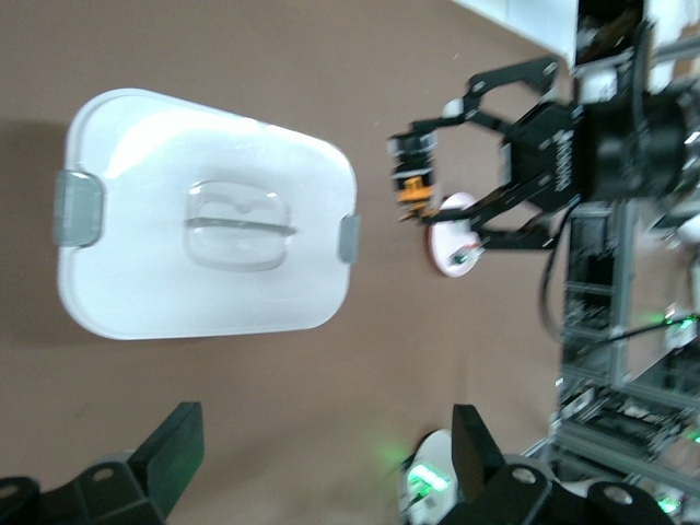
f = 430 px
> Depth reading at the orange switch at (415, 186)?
Around 33 cm.
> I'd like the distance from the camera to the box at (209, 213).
44 cm.
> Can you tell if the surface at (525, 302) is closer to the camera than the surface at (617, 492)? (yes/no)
no
